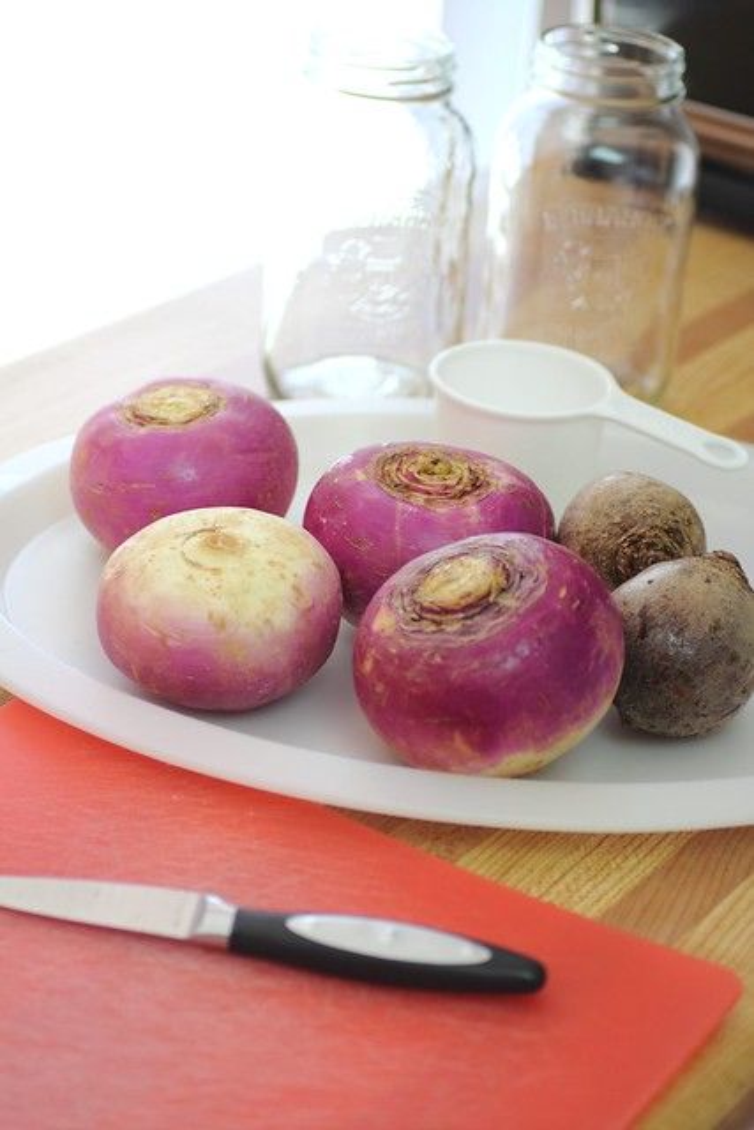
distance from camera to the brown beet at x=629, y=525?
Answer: Roughly 96.8 cm.
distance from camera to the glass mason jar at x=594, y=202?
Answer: Roughly 125.4 cm.
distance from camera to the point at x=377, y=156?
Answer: Roughly 120.4 cm.
